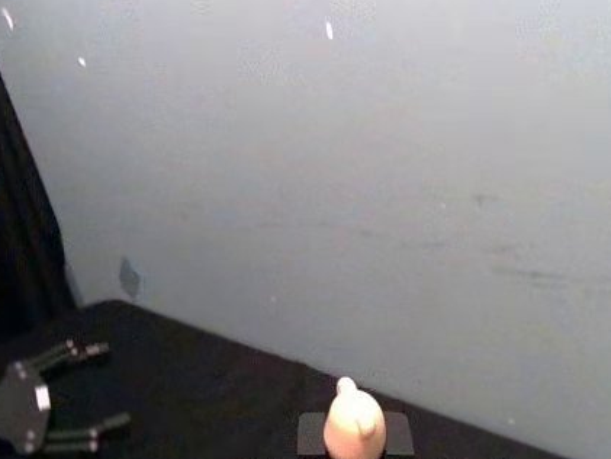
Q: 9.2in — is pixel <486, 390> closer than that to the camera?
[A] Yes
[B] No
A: B
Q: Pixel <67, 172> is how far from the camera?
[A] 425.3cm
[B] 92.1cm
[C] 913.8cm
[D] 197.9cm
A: B
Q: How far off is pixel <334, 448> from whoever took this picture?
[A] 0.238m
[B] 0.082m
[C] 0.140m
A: C
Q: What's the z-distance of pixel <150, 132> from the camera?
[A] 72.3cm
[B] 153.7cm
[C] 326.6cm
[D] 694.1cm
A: A
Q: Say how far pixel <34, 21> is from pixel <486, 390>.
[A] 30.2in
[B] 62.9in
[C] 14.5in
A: A
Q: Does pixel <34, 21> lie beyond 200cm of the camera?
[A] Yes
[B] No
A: B
